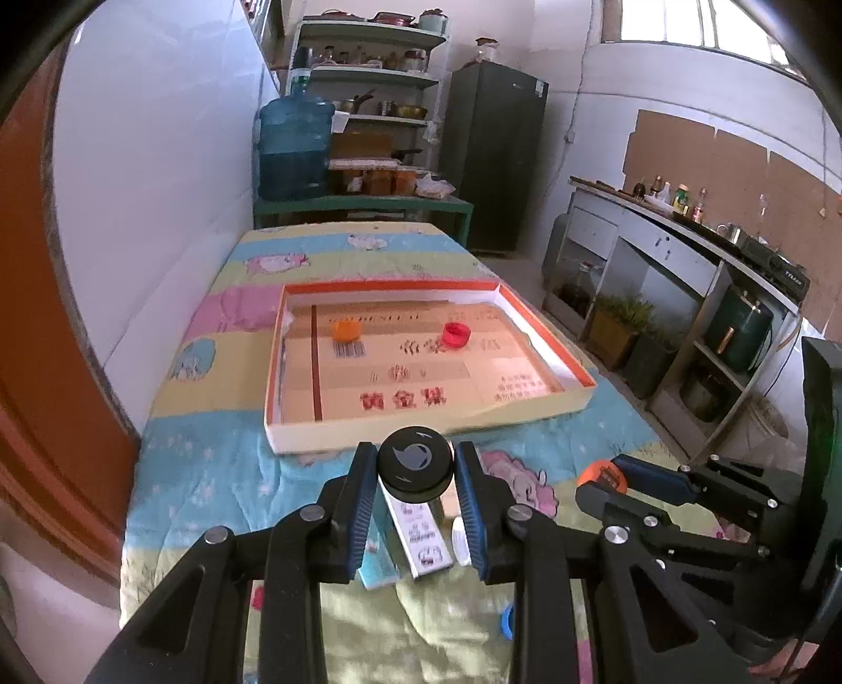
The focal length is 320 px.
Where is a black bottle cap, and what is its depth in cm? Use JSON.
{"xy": [416, 466], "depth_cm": 11.6}
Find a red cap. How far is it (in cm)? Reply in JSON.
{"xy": [455, 334], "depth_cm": 36.7}
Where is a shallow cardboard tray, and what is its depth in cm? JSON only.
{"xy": [403, 351], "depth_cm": 33.0}
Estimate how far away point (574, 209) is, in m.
1.325
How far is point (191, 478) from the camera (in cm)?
18.7
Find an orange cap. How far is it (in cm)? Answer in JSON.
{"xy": [345, 330], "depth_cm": 32.8}
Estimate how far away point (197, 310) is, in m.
0.368
